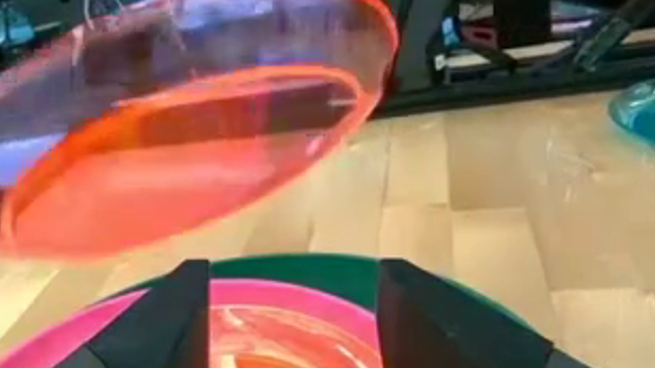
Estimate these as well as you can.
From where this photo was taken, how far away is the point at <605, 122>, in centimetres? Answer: 58.1 cm
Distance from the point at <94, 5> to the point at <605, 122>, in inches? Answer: 72.2 in
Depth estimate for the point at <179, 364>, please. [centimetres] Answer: 7.2 cm
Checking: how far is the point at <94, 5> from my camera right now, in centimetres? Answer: 206.7 cm
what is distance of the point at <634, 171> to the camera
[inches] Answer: 19.6 in
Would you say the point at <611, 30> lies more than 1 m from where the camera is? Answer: no
